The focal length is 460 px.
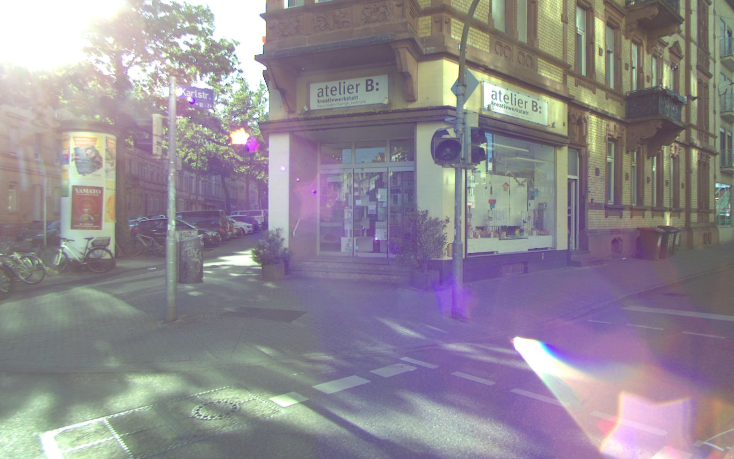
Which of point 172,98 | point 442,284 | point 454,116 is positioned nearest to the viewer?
point 172,98

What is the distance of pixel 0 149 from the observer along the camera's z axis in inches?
1181

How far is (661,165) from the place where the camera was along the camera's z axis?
19.2 meters

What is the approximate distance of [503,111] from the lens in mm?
10722

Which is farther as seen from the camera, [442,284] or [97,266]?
[97,266]

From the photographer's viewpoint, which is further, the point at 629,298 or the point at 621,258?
the point at 621,258

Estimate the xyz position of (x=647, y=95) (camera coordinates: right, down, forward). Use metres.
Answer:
(9.40, -4.34, 15.92)

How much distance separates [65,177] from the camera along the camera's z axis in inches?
502

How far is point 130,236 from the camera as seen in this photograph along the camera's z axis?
61.8 feet

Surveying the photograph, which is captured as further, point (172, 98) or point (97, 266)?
point (97, 266)

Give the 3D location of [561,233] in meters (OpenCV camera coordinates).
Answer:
(5.23, 0.10, 12.81)

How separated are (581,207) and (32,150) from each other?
37.4 m

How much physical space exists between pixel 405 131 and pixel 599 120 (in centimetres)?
760

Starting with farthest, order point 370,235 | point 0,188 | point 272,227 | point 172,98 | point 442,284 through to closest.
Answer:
point 0,188
point 370,235
point 272,227
point 442,284
point 172,98

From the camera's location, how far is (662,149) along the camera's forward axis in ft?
62.6

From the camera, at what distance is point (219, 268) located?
12.2 metres

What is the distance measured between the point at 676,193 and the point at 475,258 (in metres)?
15.5

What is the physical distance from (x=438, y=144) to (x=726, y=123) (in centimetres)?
2679

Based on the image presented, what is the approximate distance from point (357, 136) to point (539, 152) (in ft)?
17.2

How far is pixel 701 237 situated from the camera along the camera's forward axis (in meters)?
21.4

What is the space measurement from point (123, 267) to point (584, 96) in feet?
47.5

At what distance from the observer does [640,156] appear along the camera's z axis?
17711 mm

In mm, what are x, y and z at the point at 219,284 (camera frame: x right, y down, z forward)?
(-3059, 1084, 9488)
